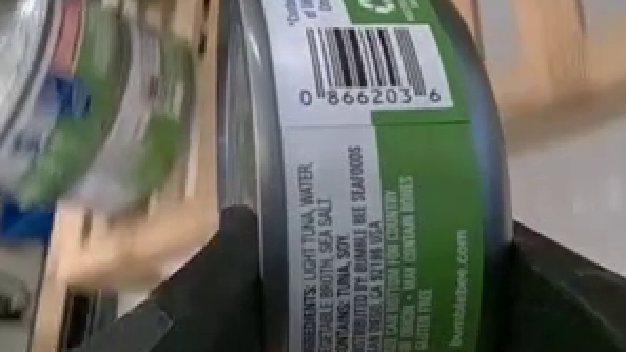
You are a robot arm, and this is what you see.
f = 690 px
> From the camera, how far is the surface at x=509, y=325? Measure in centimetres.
9.5 centimetres.
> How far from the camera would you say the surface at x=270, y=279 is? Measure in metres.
0.086 metres.
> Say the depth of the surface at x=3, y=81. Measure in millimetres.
243 millimetres.
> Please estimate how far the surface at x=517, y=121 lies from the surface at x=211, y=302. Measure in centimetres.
11.5 centimetres.
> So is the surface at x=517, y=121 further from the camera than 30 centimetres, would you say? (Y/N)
N.
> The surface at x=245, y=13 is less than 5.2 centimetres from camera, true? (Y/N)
N.
